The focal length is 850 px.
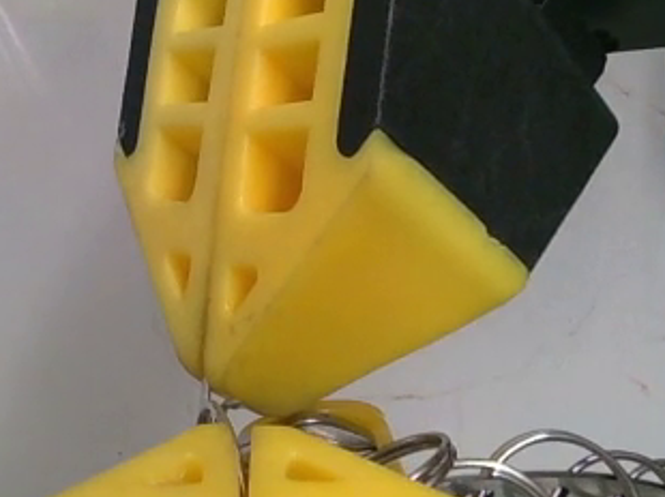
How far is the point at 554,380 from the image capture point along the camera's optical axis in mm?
420

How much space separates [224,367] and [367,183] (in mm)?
31

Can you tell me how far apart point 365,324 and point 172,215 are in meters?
0.03

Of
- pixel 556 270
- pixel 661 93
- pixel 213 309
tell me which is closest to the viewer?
pixel 213 309

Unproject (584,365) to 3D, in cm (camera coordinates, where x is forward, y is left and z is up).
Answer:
(42.3, -11.8, -5.4)

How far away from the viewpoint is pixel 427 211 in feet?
0.32

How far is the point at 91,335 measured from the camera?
0.48 metres

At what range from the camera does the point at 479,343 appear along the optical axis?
17.26 inches

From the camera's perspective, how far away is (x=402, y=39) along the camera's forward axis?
0.09 meters

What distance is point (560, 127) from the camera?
11.6 centimetres

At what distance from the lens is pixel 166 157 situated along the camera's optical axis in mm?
118

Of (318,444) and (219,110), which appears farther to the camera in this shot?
(219,110)

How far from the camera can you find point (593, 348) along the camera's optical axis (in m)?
0.43

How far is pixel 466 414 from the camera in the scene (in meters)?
0.42

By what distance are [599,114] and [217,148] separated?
55 mm

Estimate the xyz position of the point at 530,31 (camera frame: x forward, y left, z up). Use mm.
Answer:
(109, -25, 28)

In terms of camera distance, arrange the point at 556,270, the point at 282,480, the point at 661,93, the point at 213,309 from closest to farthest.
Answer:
the point at 282,480, the point at 213,309, the point at 556,270, the point at 661,93

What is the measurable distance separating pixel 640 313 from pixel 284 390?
0.36 metres

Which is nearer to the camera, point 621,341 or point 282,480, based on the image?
point 282,480

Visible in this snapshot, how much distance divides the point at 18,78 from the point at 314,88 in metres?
0.61

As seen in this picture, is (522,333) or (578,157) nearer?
(578,157)

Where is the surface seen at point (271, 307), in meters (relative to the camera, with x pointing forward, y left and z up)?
(0.099, 0.007, -0.007)

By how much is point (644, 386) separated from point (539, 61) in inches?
13.12
